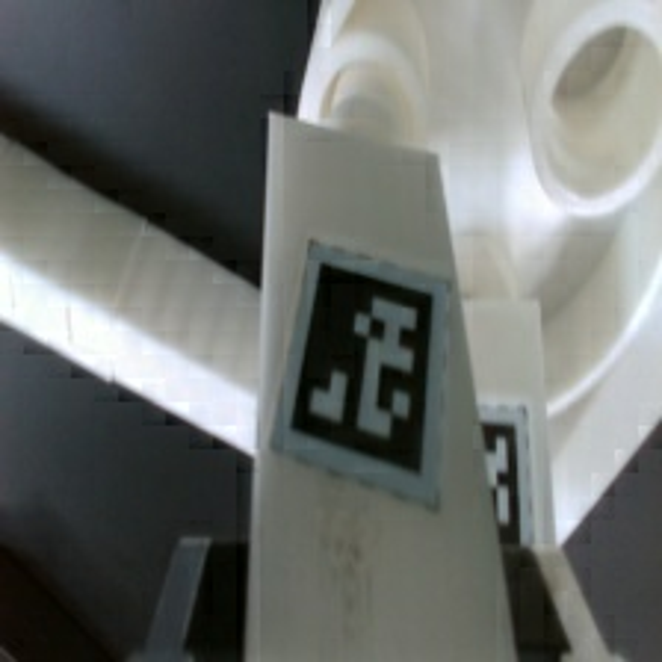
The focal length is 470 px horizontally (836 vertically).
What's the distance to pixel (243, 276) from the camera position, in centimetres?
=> 18.8 cm
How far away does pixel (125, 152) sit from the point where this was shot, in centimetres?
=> 17.2 cm
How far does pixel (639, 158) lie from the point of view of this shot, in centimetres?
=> 11.5 cm
